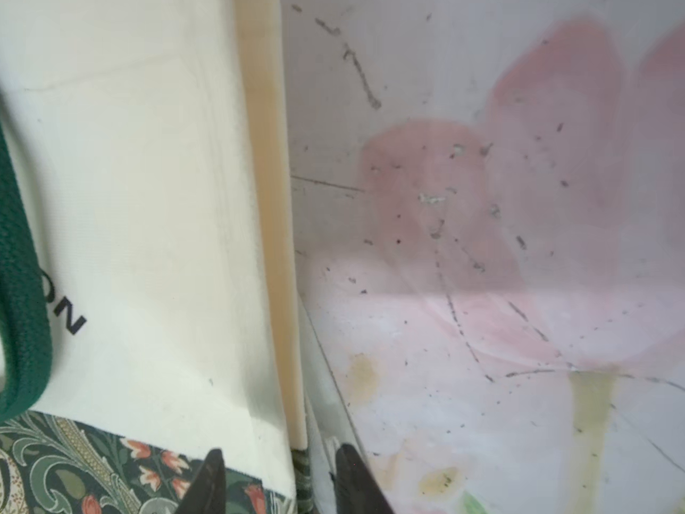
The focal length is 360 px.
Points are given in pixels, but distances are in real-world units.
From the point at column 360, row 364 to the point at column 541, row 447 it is 0.07 m.
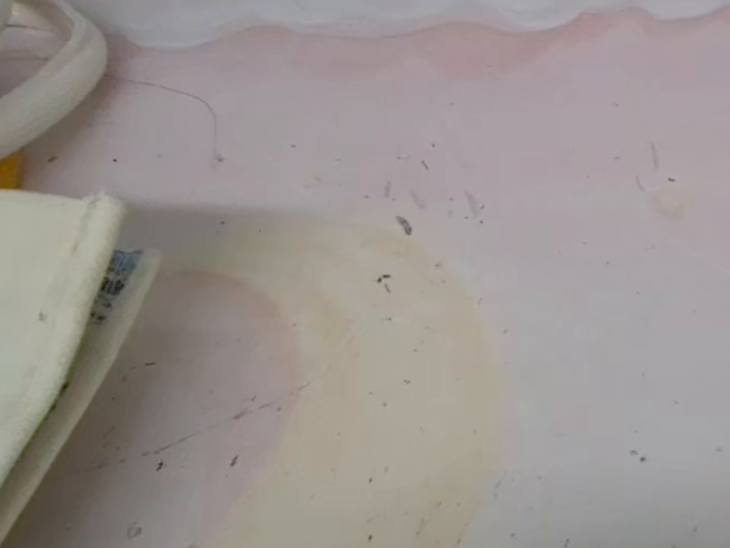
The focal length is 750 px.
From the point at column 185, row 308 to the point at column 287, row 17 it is 0.16 m.
